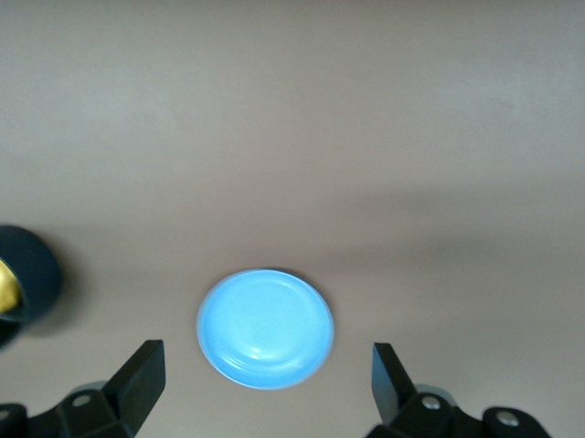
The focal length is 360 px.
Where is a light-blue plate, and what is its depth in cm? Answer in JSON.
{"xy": [265, 323], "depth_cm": 54.4}
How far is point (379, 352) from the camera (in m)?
0.136
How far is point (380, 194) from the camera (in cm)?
50.4
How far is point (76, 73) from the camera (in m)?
0.471
